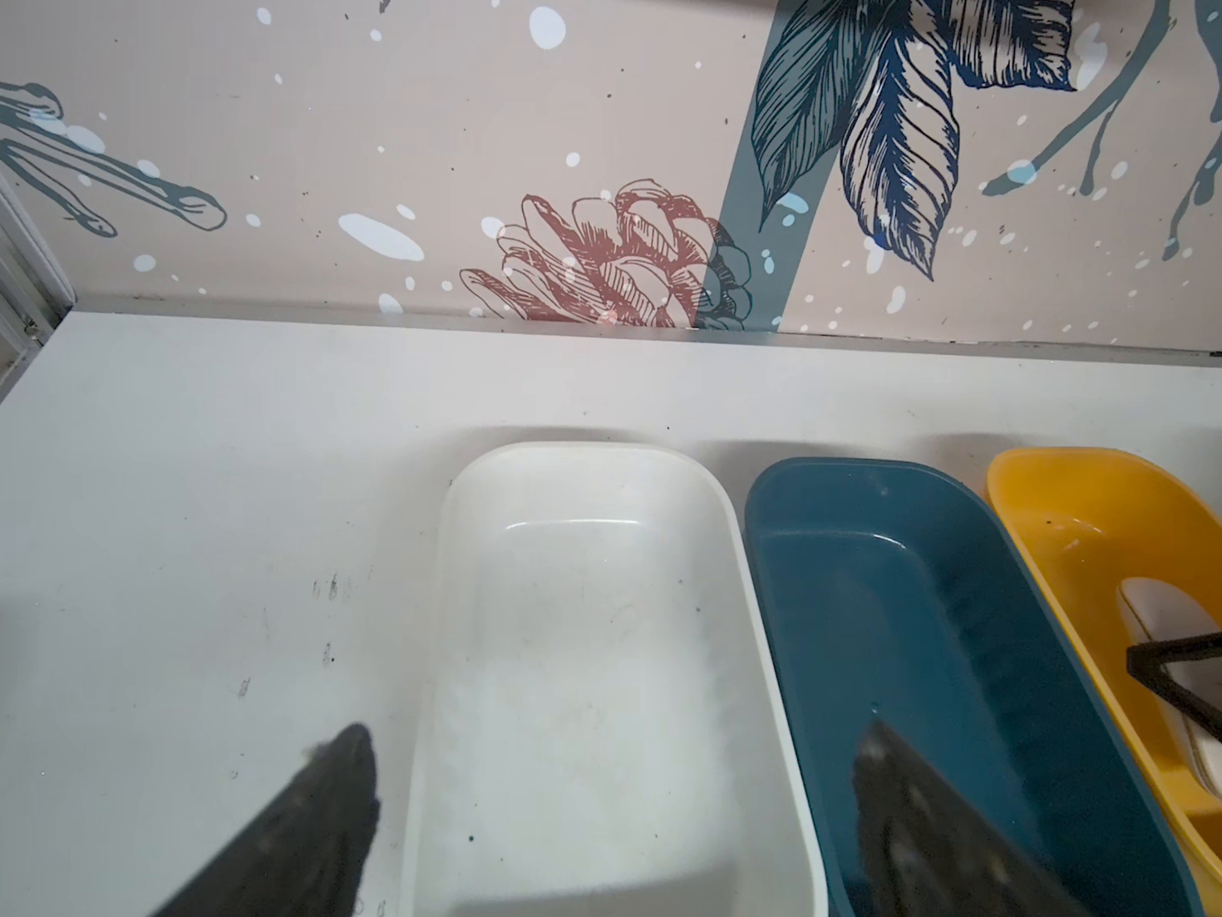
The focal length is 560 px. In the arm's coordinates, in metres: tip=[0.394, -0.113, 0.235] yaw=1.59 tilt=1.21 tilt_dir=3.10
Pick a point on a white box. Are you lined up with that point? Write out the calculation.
White box: at (576, 599)
Going straight down, the gripper lands at: (539, 889)
Gap right in the image ≈ 0.012 m
Gap up in the image ≈ 0.132 m
Image right, in the arm's axes = (cos(yaw), sin(yaw)) = (cos(1.59), sin(1.59)) = (-0.019, 1.000)
Image up, in the arm's axes = (-sin(yaw), cos(yaw)) = (-1.000, -0.019)
Move = gap right × image right + gap up × image up = 0.012 × (-0.019, 1.000) + 0.132 × (-1.000, -0.019) = (-0.132, 0.009) m
Goal = tip + move = (0.394, -0.113) + (-0.132, 0.009) = (0.262, -0.104) m
Length of the move = √((-0.132)² + 0.009²) = 0.132 m
Lined up (within 0.02 m)? 0.132 ≥ 0.02, so no
